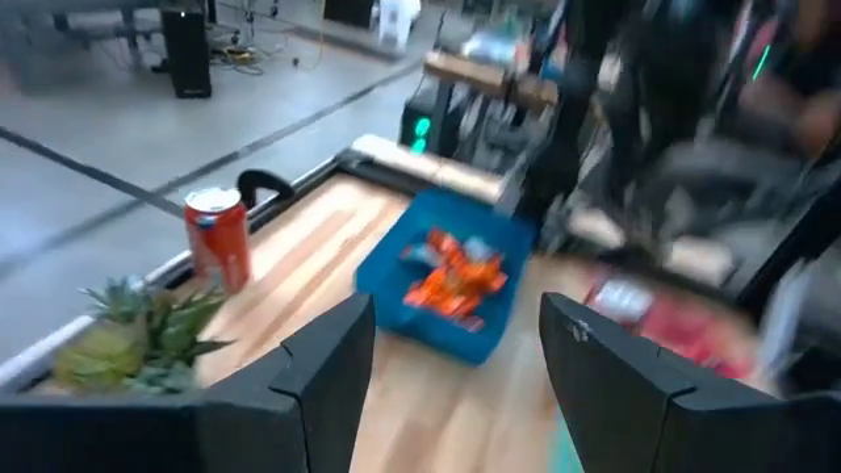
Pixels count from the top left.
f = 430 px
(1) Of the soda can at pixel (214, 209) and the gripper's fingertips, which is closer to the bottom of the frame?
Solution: the gripper's fingertips
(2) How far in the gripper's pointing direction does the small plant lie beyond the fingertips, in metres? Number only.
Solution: 0.204
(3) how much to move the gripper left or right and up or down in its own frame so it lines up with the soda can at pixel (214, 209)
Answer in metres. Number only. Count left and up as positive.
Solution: [+0.237, -0.070]
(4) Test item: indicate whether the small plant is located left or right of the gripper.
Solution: left
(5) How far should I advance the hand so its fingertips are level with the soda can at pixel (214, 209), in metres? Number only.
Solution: 0.345
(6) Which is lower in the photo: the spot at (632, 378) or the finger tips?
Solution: the spot at (632, 378)
